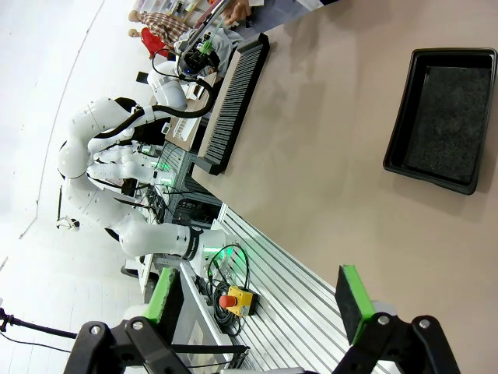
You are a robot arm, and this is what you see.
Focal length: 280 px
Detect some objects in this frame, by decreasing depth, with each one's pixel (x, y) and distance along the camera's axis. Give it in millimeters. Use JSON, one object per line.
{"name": "black ridged rack", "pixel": [254, 52], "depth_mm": 846}
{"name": "black plastic tray", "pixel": [438, 137], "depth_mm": 297}

